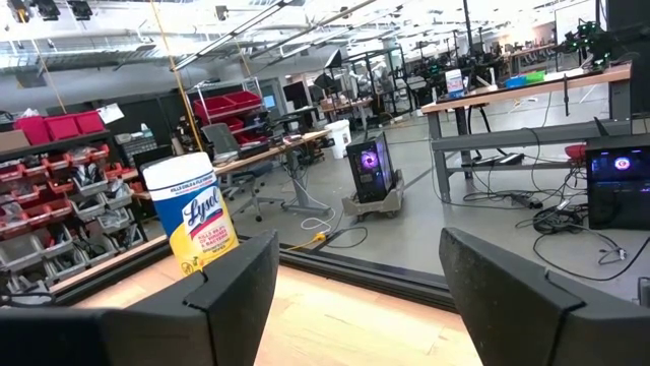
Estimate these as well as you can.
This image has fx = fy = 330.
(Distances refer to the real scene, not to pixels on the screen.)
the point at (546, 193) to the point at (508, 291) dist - 269cm.
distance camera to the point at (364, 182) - 259cm.
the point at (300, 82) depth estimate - 466cm.
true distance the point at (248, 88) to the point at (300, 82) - 81cm.
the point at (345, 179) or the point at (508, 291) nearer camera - The point at (508, 291).
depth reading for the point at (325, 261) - 51cm.
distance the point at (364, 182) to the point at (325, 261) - 210cm.
